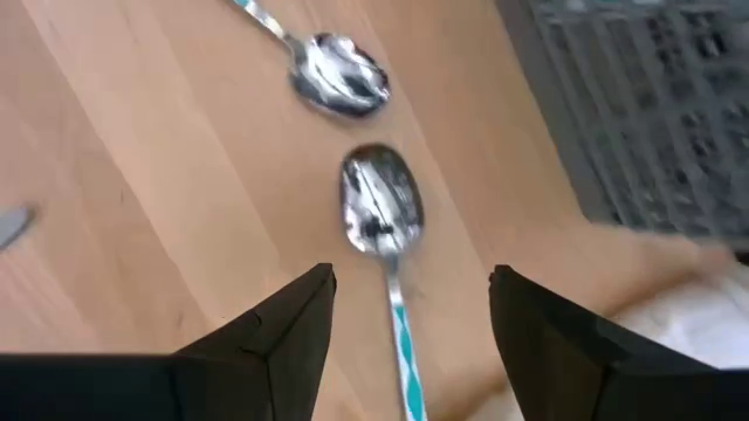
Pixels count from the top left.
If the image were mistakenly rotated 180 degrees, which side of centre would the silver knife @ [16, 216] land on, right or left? Right.
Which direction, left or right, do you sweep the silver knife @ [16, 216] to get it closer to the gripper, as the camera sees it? Right.
